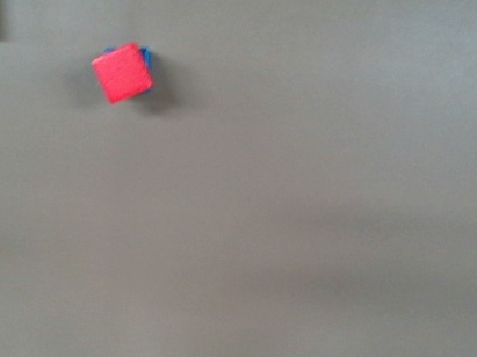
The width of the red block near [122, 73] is 5.1 centimeters.
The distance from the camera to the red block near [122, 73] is 47.5 centimeters.
